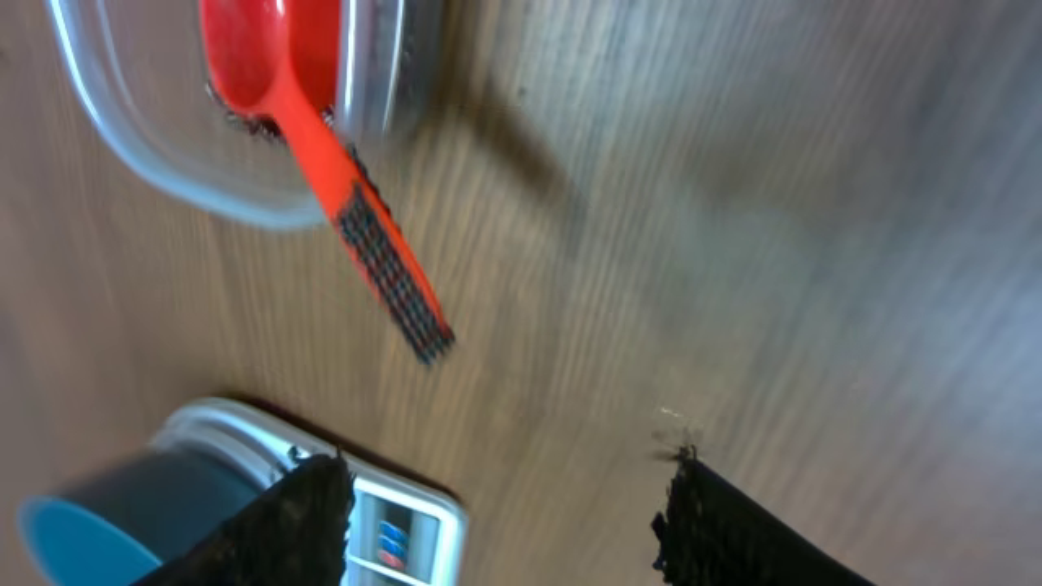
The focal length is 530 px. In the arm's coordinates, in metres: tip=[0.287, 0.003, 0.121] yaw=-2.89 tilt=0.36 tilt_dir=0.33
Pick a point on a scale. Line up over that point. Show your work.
Scale: at (407, 531)
Where the gripper would land: (639, 240)
Error right in the image ≈ -0.113 m
Error up in the image ≈ -0.190 m
Image right, in the arm's axes = (cos(yaw), sin(yaw)) = (cos(-2.89), sin(-2.89)) = (-0.969, -0.249)
Image up, in the arm's axes = (-sin(yaw), cos(yaw)) = (0.249, -0.969)
Move = error right × image right + error up × image up = -0.113 × (-0.969, -0.249) + (-0.190) × (0.249, -0.969) = (0.062, 0.212) m
Goal = tip + move = (0.287, 0.003) + (0.062, 0.212) = (0.349, 0.215) m
Length of the move = √(0.062² + 0.212²) = 0.221 m
Lined up to begin with (within 0.02 m)? 0.221 ≥ 0.02, so no
